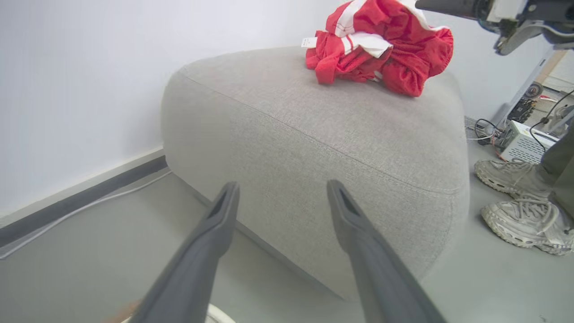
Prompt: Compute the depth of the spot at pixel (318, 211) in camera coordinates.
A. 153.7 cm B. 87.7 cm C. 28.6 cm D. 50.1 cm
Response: C

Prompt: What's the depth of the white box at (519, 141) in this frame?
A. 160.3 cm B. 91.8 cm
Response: B

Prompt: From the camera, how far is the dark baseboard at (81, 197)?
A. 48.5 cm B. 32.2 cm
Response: A

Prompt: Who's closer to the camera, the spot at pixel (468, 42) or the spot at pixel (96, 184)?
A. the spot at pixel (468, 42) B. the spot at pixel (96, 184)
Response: B

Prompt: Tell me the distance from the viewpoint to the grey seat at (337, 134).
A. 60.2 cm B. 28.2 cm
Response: B

